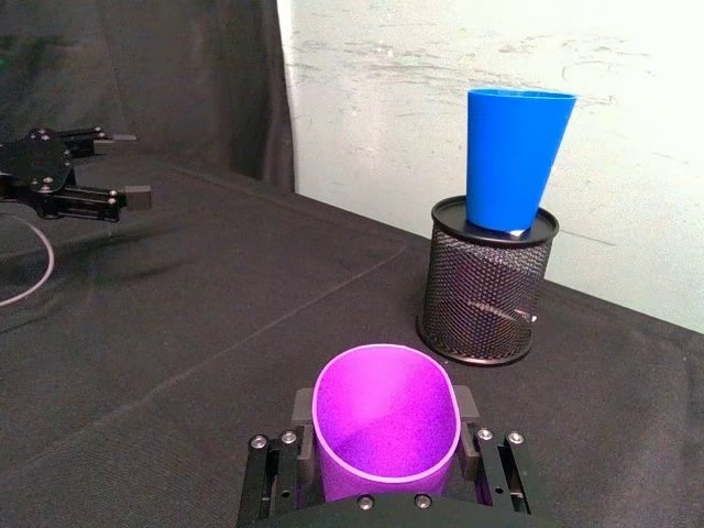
Q: What's the 3D distance pixel [658, 360] to pixel [227, 193]? Reply in plain English.
A: Taking depth into account, pixel [658, 360] and pixel [227, 193] are 54.2 cm apart.
Q: Between pixel [384, 339] and pixel [66, 483], which is nearer the lens? Reply in plain English.
A: Looking at pixel [66, 483] and pixel [384, 339], the camera sits closer to pixel [66, 483].
Q: Assess if pixel [227, 193] is at a larger distance from the camera than pixel [365, 94].
A: no
Q: How much extra depth does pixel [326, 136] have over pixel [658, 360]? Reply in plain English.
A: Along the depth axis, pixel [326, 136] lies beyond pixel [658, 360] by 63.6 cm.
Q: Estimate how far pixel [384, 339] lies from pixel [365, 94] in the physical scene. Reply in plain English.
A: The actual distance between pixel [365, 94] and pixel [384, 339] is close to 63.7 cm.
